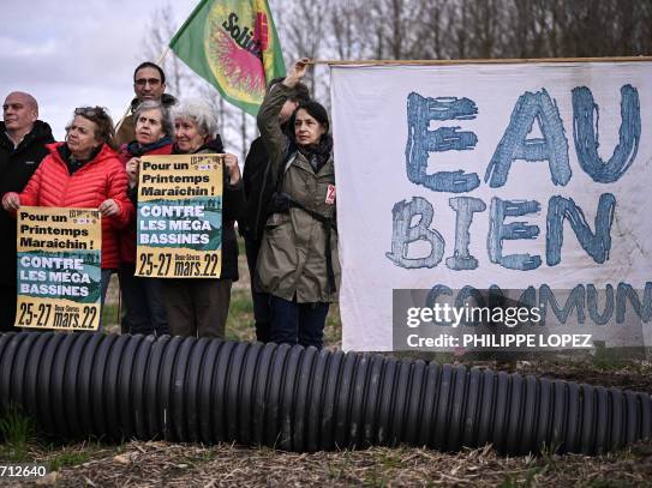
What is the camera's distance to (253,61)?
741cm

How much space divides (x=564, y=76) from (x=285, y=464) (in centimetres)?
313

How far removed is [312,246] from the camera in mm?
5801

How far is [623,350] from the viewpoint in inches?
232

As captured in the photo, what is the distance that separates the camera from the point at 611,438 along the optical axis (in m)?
4.71

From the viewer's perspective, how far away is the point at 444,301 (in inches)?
230

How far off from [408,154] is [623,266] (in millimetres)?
1566

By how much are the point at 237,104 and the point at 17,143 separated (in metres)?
1.84

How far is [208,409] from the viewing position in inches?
190

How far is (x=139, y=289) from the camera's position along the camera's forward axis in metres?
6.20

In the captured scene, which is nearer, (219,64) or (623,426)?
(623,426)

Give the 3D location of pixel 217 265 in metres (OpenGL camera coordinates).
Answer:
(-0.67, -0.13, -5.59)

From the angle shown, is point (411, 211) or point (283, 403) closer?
point (283, 403)

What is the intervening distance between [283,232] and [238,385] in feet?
4.23

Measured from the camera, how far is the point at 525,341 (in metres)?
5.82

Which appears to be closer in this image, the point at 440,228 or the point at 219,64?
the point at 440,228

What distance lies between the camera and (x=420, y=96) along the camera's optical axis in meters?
5.89

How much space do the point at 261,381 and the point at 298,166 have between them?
165 centimetres

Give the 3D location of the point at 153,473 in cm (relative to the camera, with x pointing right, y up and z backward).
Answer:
(-84, -111, -438)

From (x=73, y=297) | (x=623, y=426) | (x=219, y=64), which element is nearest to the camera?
(x=623, y=426)

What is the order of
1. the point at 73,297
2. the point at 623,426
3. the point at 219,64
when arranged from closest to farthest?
the point at 623,426
the point at 73,297
the point at 219,64

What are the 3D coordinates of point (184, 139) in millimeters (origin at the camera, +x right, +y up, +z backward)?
(-909, 670, -5782)

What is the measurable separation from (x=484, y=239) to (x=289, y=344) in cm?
148
